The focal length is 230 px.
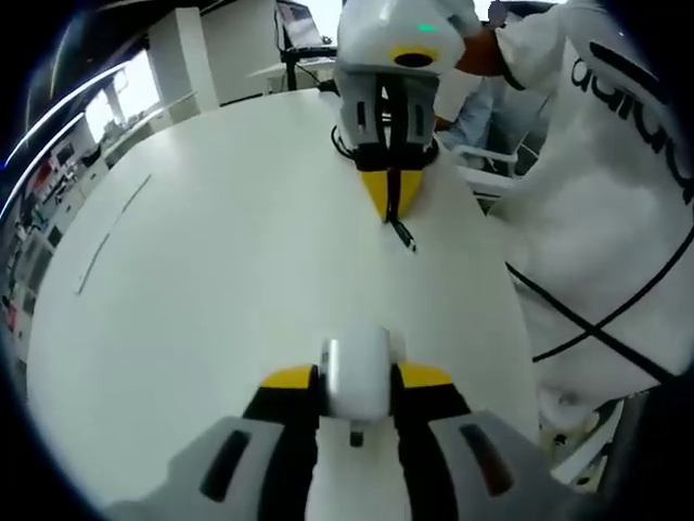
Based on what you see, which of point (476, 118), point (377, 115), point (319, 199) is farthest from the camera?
point (476, 118)

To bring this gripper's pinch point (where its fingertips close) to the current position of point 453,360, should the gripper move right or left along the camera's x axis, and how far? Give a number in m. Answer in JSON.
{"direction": "right", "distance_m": 0.070}

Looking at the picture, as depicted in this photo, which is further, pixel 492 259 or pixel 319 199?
pixel 319 199

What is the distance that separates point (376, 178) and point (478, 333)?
142 millimetres

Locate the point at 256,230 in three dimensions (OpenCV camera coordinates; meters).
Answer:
(-0.091, -0.027, 0.204)

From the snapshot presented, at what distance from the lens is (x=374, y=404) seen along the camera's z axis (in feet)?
0.289

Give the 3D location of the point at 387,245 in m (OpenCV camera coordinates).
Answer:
(0.029, -0.011, 0.187)

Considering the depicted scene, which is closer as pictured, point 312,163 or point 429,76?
point 429,76

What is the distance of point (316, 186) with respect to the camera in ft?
0.783

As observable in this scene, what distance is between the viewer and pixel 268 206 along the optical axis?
223mm

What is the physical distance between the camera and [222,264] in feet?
0.597

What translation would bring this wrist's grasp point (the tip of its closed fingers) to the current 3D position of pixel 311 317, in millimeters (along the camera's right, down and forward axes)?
(-25, -10, 29)

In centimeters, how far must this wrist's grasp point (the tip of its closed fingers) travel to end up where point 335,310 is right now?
3.6

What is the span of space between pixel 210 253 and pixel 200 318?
0.221 ft

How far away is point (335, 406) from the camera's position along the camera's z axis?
0.088 meters

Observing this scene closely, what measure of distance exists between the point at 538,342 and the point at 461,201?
0.608ft

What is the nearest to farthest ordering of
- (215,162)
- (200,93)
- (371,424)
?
(371,424), (215,162), (200,93)

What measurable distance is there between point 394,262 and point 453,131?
2.850 ft

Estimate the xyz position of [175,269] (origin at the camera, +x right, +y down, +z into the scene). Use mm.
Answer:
(-179, 10, 180)

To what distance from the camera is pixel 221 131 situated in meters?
0.395

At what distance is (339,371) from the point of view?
0.098 m

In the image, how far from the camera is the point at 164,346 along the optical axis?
13.4 cm

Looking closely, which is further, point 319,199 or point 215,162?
point 215,162

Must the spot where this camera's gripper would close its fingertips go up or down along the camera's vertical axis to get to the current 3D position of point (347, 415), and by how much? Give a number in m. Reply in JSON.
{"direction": "down", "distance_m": 0.019}

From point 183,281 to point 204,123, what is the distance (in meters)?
0.597

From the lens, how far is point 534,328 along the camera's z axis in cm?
18.8

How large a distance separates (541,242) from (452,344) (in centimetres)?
17.3
